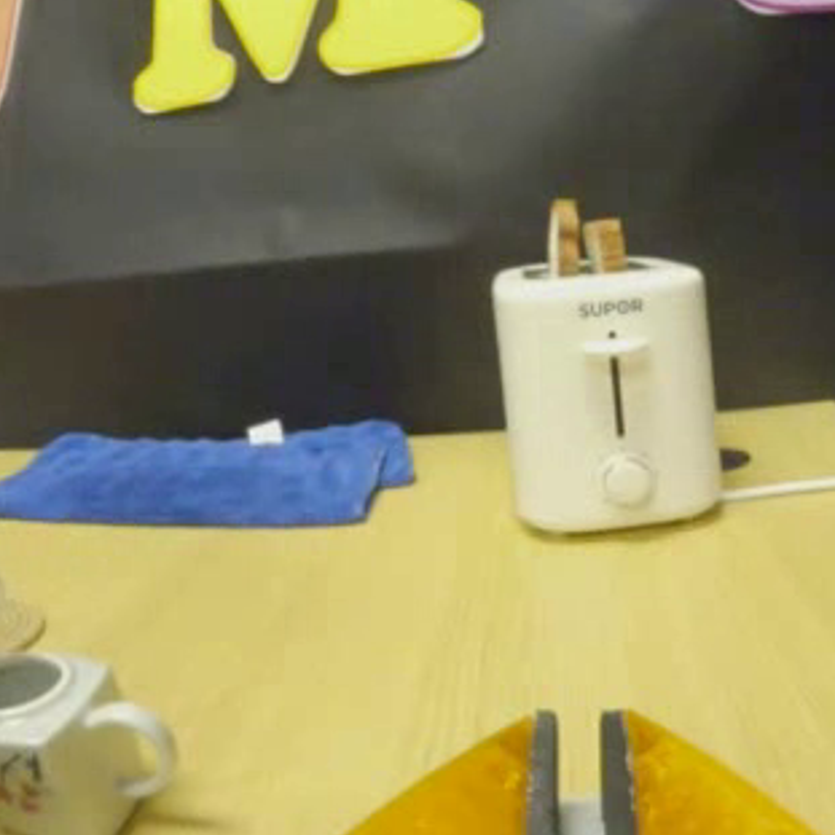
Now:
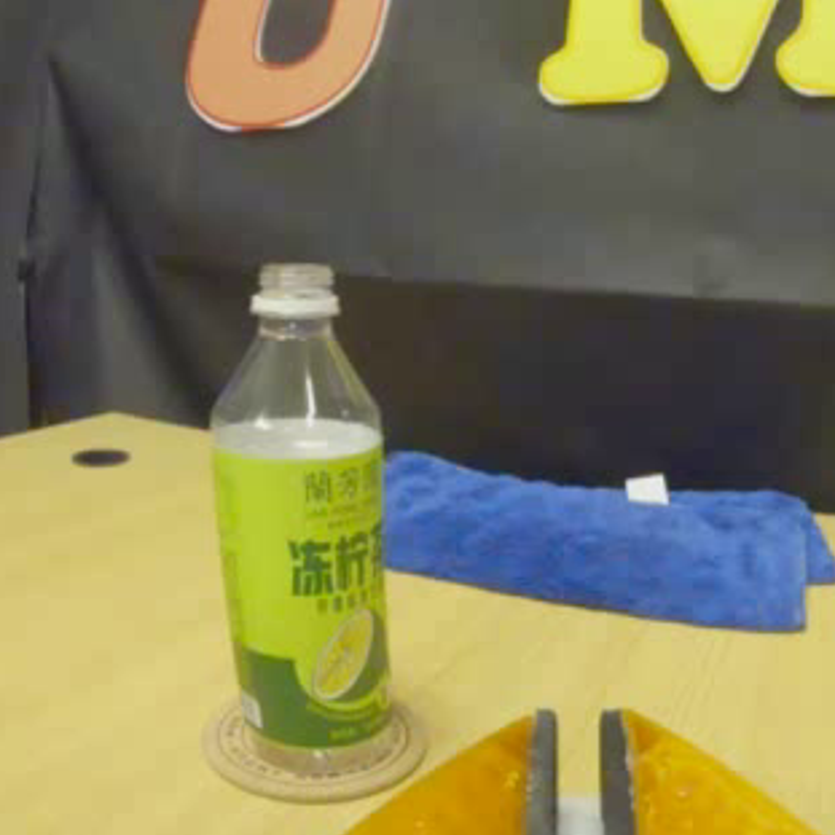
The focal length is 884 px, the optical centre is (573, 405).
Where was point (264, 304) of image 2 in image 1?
moved
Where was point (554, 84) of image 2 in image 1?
[145, 96]
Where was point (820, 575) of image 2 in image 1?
[392, 480]
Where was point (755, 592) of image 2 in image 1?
[328, 497]
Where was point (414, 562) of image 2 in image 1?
[59, 513]
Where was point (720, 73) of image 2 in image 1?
[275, 66]
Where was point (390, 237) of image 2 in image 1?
[27, 249]
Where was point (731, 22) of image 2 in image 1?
[282, 21]
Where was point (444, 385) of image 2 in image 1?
[93, 371]
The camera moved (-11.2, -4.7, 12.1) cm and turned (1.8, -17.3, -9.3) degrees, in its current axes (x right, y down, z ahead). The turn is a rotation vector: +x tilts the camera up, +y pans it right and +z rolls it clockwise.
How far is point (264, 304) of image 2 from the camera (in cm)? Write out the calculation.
Same point in image 1: it moved, so can't triangulate
Depth by eye: about 27.9 cm
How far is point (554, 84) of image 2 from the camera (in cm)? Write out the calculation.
Same point in image 1: (145, 96)
Lens distortion: too large to triangulate
Depth by eye: about 75.6 cm
